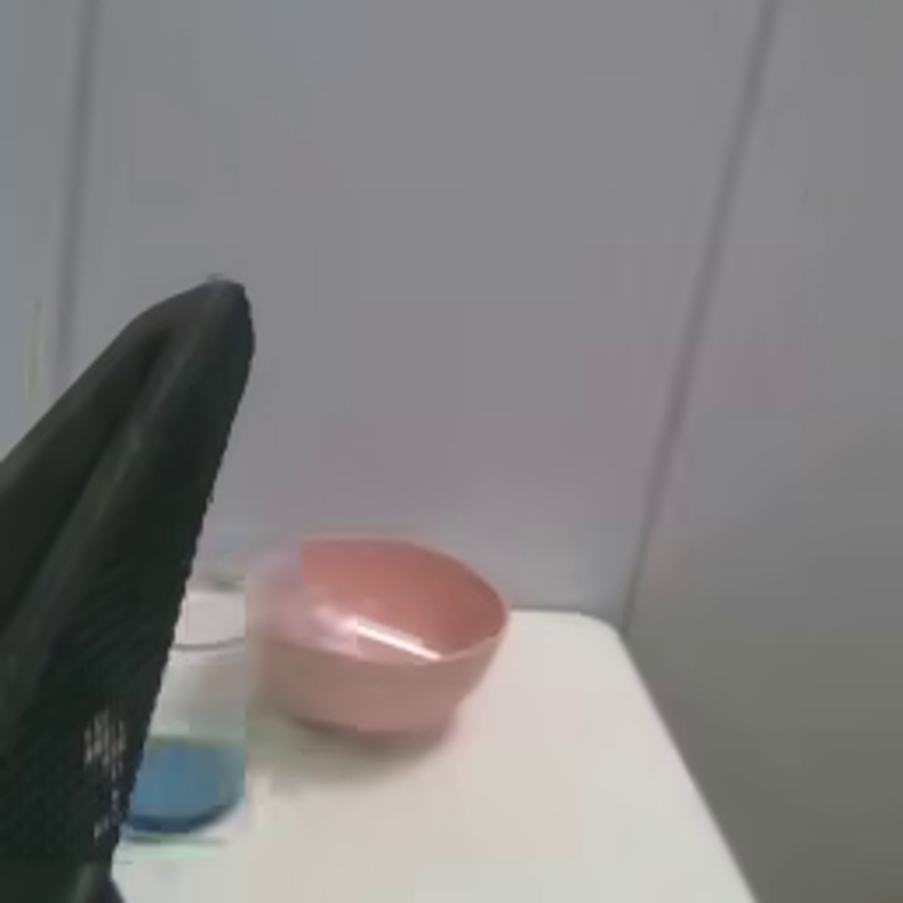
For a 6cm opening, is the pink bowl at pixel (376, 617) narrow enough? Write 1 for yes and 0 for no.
0
